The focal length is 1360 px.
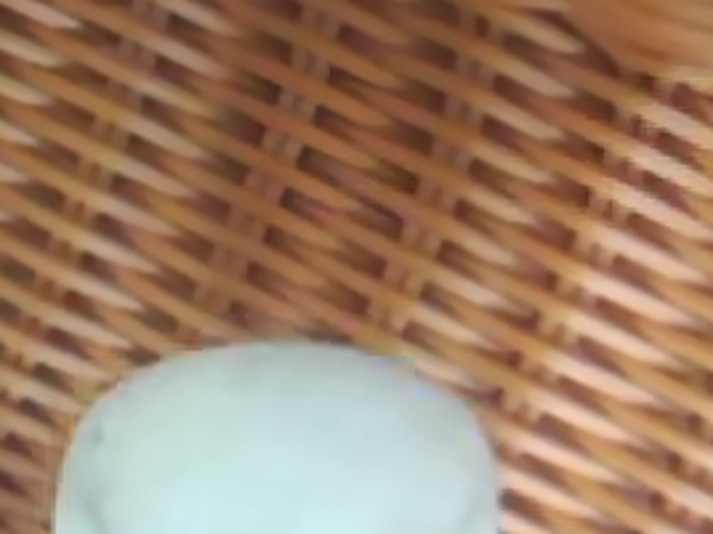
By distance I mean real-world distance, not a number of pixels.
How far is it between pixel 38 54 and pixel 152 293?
35 mm

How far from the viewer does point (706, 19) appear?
0.493 ft

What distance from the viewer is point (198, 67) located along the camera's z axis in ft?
0.57

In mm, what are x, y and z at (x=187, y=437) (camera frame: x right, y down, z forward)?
(-13, 14, 106)

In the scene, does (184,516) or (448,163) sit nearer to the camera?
(184,516)

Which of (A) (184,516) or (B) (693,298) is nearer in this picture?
(A) (184,516)

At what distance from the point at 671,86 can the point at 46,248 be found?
81 millimetres

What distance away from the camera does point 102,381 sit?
17.8cm

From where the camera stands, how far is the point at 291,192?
0.568ft

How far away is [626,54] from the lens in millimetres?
164

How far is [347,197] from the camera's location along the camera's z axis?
17.2cm

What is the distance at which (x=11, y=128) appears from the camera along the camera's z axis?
17.7 centimetres

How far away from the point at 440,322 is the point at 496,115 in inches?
1.05

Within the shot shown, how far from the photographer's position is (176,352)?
0.580 ft

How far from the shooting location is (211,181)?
6.86 inches

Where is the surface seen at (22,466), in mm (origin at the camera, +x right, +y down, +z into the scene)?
(-45, 27, 181)

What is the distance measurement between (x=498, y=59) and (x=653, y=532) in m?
0.06

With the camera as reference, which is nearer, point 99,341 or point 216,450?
point 216,450

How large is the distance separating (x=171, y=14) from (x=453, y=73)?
0.04 m

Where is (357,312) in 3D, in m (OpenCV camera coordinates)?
(0.000, 0.006, 0.173)

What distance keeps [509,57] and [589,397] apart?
0.141 ft
